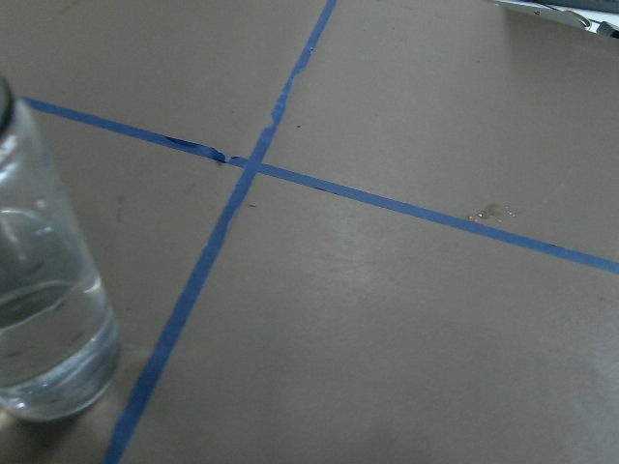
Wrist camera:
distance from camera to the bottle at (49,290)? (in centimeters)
Looks like 15.7 centimeters.
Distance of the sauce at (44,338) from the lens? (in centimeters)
Maybe 16.6 centimeters.
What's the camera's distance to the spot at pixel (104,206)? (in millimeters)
Estimated at 287 millimeters.
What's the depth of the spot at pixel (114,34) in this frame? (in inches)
About 16.0 inches.
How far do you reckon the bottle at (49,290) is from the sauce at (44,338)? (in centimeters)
Looks like 2.3 centimeters.
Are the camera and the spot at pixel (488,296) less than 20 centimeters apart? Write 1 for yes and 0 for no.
0
